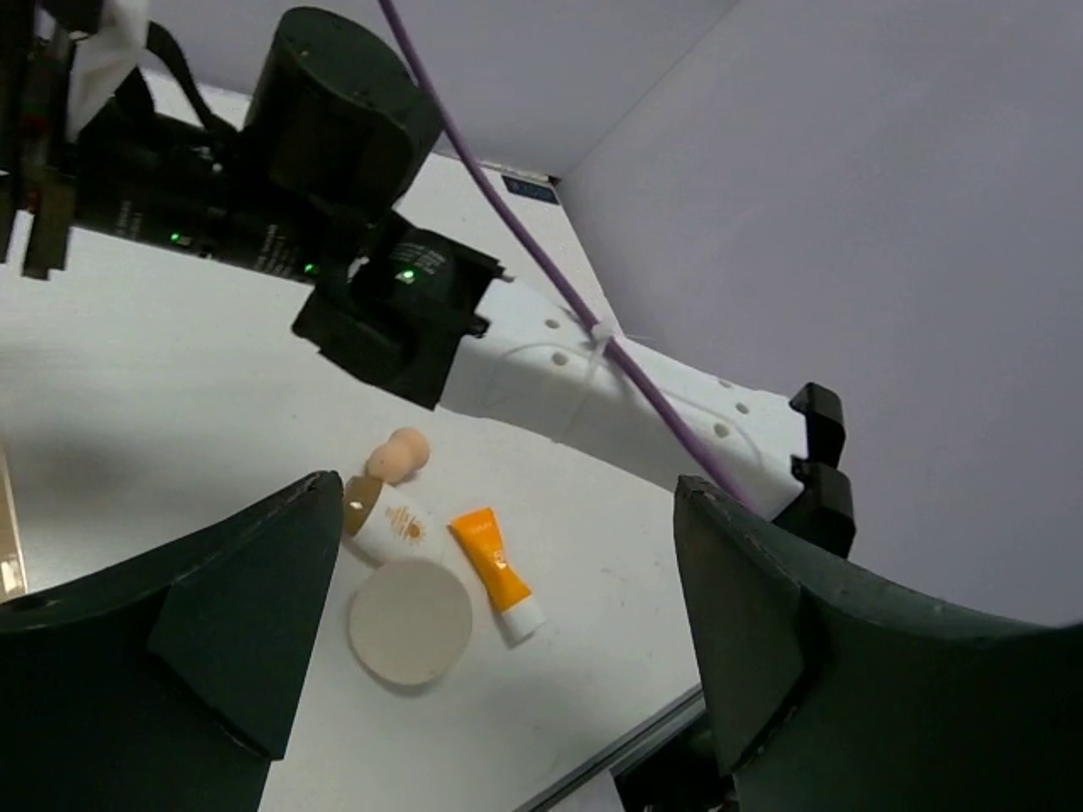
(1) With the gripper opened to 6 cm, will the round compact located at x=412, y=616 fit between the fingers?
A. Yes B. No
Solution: B
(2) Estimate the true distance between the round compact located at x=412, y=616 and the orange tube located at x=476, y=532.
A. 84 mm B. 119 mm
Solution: B
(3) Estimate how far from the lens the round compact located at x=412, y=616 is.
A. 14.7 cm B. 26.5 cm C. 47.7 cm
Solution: C
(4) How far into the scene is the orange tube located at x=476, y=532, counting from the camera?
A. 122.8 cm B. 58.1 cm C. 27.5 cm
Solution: B
